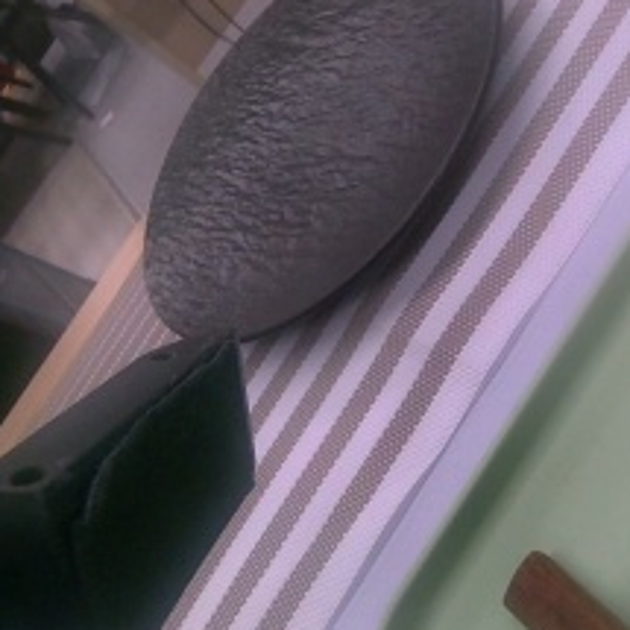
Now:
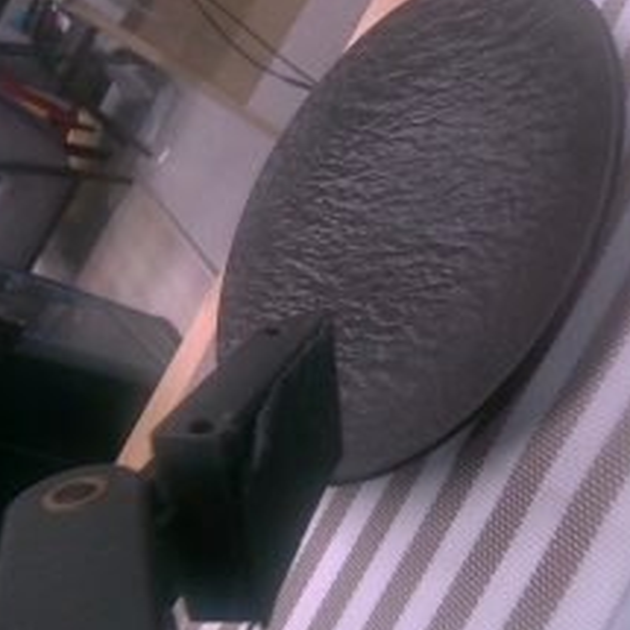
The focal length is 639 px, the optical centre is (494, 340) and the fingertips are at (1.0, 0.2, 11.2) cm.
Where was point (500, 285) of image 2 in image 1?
[394, 182]
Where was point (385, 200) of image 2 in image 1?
[308, 121]
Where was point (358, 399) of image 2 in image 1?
[268, 280]
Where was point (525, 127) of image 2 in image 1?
[429, 57]
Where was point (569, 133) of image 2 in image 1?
[459, 59]
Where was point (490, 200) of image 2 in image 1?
[395, 117]
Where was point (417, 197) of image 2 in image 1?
[335, 118]
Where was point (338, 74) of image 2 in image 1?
[276, 11]
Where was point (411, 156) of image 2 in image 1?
[334, 84]
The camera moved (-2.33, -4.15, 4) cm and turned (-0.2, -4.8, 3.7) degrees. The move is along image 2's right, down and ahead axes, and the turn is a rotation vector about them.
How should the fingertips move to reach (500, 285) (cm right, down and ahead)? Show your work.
Match in image 1: (394, 182)
Lens distortion: small
With the camera's turn undone = (394, 182) rotated by (0.2, 4.8, -3.7) degrees = (438, 186)
Shift in y = 186 - 285 = -99 px
Pixels from centre = 186 - 340 = -154 px
Depth = (focal length * move down - pixels from centre * move ahead) / shift = (639 * (-4.15) - (-154) * 4) / (-99) = (-2651.85 - (-616)) / (-99) = -2035.85 / (-99) = 20.6 cm
Right of the camera = (x - centre x) * depth / focal length = (500 - 494) * 20.6 / 639 = 0.2 cm
Down from the camera = (y - centre y) * depth / focal length = (285 - 340) * 20.6 / 639 = -1.8 cm
From the fingertips = (right, down, depth) - fingertips = (0.2, -1.8, 20.6) - (1.0, 0.2, 11.2) = (-0.8, -2.0, 9.4) cm
If I closed now, would that point be between the fingertips? no
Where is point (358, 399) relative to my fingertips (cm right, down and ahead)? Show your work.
Match in image 1: (268, 280)
Lens distortion: small
With the camera's turn undone = (268, 280) rotated by (0.2, 4.8, -3.7) degrees = (323, 292)
Shift in y = 292 - 399 = -107 px
Pixels from centre = 292 - 340 = -48 px
Depth = (focal length * move down - pixels from centre * move ahead) / shift = (639 * (-4.15) - (-48) * 4) / (-107) = (-2651.85 - (-192)) / (-107) = -2459.85 / (-107) = 23.0 cm
Right of the camera = (x - centre x) * depth / focal length = (358 - 494) * 23.0 / 639 = -4.9 cm
Down from the camera = (y - centre y) * depth / focal length = (399 - 340) * 23.0 / 639 = 2.1 cm
From the fingertips = (right, down, depth) - fingertips = (-4.9, 2.1, 23.0) - (1.0, 0.2, 11.2) = (-5.9, 1.9, 11.8) cm
If I closed now, would that point be between the fingertips? no
